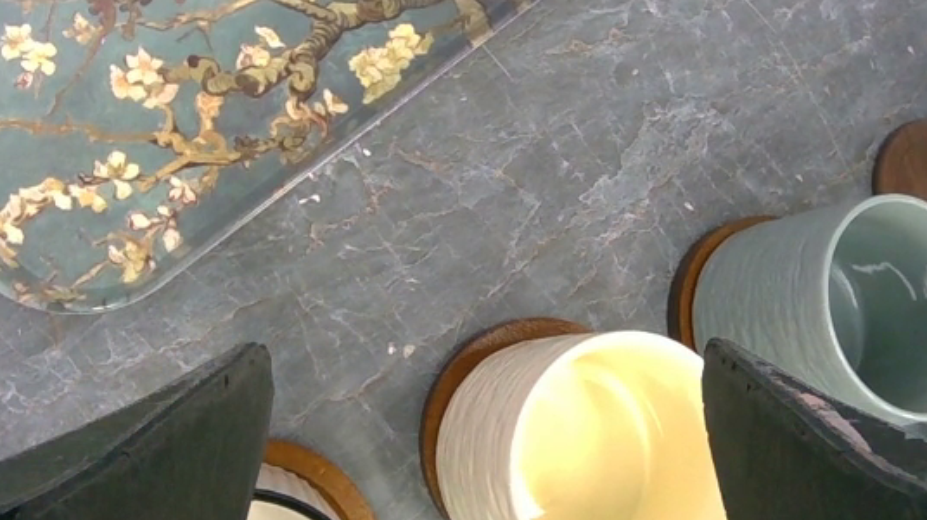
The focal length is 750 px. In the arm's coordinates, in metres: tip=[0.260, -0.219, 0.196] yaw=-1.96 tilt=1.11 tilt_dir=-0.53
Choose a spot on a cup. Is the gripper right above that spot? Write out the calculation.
Cup: pixel (850, 289)
Going straight down, the gripper lands at: (370, 391)
Gap right in the picture ≈ 0.226 m
Gap up in the picture ≈ 0.048 m
Picture right, in the arm's axes = (cos(yaw), sin(yaw)) = (cos(-1.96), sin(-1.96)) = (-0.379, -0.925)
Picture up, in the arm's axes = (-sin(yaw), cos(yaw)) = (0.925, -0.379)
Move = gap right × picture right + gap up × picture up = 0.226 × (-0.379, -0.925) + 0.048 × (0.925, -0.379) = (-0.041, -0.227) m
New position = tip + move = (0.260, -0.219) + (-0.041, -0.227) = (0.219, -0.446) m
Distance to move = √((-0.041)² + (-0.227)²) = 0.231 m
Lined up (within 0.02 m)? 0.231 ≥ 0.02, so no
